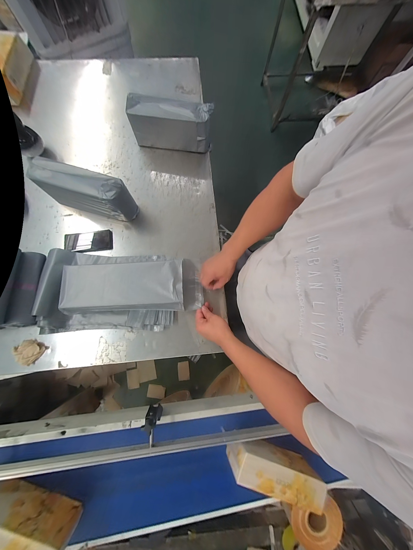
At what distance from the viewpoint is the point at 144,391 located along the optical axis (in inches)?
52.70

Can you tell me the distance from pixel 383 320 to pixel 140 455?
0.765 metres

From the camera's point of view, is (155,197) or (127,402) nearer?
(155,197)

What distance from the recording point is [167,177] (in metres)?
0.741

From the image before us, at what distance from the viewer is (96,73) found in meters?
0.895

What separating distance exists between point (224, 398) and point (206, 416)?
12.9 centimetres

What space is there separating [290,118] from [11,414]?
10.930ft

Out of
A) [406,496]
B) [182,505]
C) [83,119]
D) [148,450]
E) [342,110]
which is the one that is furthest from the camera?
[342,110]

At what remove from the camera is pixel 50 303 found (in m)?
0.565

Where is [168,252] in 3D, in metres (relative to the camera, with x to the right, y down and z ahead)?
(-0.139, -0.085, 0.663)

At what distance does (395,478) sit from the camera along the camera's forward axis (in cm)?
18.9

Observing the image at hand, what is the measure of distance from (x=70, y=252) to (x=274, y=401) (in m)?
0.754

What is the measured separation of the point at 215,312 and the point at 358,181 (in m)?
0.522

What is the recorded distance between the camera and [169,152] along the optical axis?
772mm

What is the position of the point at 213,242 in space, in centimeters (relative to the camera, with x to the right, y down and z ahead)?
(2.6, -12.5, 68.4)

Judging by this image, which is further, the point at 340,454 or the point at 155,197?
the point at 155,197

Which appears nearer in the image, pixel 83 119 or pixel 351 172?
pixel 351 172

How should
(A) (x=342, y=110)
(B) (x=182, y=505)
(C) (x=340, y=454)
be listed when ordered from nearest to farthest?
(C) (x=340, y=454) < (B) (x=182, y=505) < (A) (x=342, y=110)

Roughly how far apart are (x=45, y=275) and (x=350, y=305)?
0.788 metres

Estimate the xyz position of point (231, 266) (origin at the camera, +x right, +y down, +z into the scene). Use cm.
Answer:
(7.3, -2.7, 53.3)

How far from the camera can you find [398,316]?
154mm

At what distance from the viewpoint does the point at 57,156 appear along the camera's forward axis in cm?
80.3

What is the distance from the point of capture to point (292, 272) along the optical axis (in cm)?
26.3
